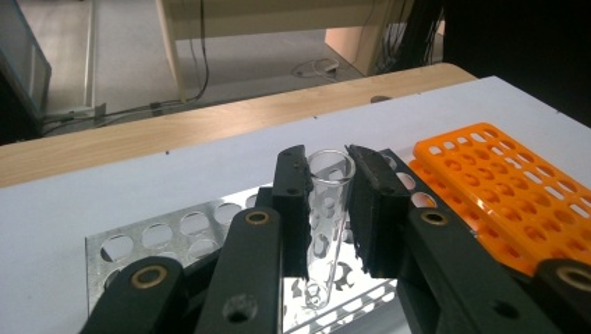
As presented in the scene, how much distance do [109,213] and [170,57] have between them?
1.496 meters

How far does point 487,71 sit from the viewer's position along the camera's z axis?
121.8 cm

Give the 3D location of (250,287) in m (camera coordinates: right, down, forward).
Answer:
(-0.008, 0.021, 0.053)

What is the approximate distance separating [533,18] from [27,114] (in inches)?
73.98

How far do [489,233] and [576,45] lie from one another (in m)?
1.009

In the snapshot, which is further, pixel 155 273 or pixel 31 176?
pixel 31 176

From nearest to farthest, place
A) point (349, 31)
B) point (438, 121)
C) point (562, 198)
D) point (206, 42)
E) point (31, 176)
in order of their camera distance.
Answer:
point (562, 198), point (31, 176), point (438, 121), point (349, 31), point (206, 42)

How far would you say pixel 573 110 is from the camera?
0.945 metres

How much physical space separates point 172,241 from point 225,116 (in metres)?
0.284

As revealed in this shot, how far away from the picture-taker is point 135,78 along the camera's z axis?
1.758 metres

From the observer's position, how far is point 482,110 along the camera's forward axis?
47.9 cm

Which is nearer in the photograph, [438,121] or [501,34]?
[438,121]

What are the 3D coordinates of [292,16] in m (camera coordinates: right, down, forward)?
(-0.018, -0.762, 1.518)

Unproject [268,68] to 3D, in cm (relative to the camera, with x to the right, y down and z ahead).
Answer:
(-17.2, -62.4, 191.9)

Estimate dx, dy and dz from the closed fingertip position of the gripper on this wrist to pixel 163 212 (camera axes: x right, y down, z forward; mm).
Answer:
(-138, 42, 182)

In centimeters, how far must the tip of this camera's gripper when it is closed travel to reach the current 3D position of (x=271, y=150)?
26.1

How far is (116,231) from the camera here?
192 mm

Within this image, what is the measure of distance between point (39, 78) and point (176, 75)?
0.640 metres

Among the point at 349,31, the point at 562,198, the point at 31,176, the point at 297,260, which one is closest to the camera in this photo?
the point at 297,260

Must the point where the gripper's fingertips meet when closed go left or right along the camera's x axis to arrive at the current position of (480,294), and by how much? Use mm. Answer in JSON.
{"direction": "right", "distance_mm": 22}

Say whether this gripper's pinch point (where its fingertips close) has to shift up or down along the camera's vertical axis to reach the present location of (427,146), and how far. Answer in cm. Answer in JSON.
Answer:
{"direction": "up", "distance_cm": 2.4}

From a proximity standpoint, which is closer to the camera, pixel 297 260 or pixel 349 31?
pixel 297 260

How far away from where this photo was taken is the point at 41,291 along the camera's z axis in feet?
0.761

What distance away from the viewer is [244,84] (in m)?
1.763

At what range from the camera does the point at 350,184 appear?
9.6 cm

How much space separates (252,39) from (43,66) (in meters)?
1.275

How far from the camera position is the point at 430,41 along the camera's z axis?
1429 mm
